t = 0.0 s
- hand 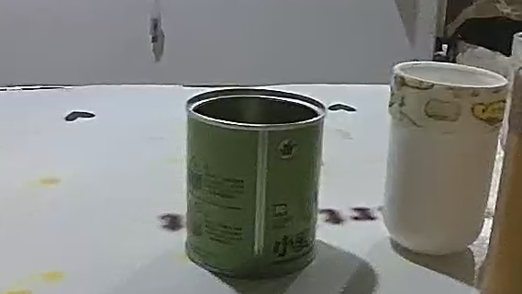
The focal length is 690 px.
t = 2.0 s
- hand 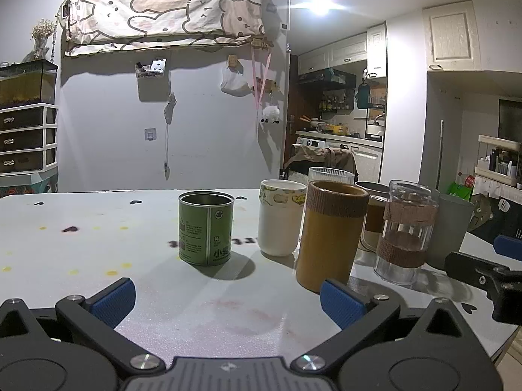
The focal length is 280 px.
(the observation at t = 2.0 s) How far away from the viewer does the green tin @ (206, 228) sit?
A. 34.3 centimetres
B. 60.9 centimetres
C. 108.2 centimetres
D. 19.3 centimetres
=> A
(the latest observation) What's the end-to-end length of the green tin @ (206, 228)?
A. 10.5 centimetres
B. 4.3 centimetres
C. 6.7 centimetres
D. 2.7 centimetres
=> A
